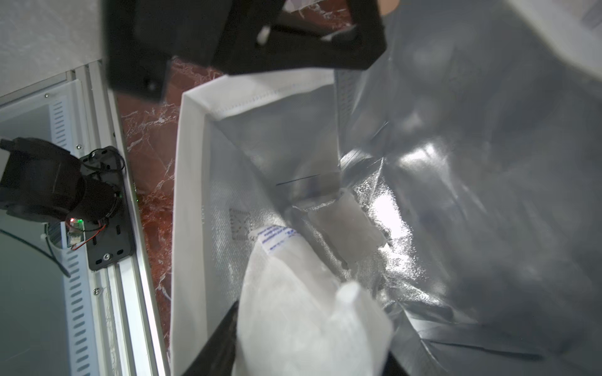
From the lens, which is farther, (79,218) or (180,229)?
(79,218)

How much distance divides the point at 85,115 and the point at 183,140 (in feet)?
1.617

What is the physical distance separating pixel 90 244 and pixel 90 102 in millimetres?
277

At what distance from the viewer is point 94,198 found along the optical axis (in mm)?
324

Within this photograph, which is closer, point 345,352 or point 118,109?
point 345,352

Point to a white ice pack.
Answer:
(303, 309)

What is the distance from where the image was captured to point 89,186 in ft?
1.045

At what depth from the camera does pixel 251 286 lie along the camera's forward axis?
7.2 centimetres

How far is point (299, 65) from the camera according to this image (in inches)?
3.82

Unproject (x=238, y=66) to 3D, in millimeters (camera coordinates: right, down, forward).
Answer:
(-22, -45, 83)

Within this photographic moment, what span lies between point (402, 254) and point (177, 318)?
0.288m

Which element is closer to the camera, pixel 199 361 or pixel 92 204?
pixel 199 361

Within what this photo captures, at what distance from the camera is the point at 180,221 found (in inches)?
4.17

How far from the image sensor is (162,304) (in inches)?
12.80

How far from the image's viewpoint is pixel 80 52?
44.0cm

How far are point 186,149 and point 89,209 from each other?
0.328 meters

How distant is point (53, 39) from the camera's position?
40.6cm

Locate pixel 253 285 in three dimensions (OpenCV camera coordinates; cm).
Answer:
(-1.4, 3.1, 7.2)
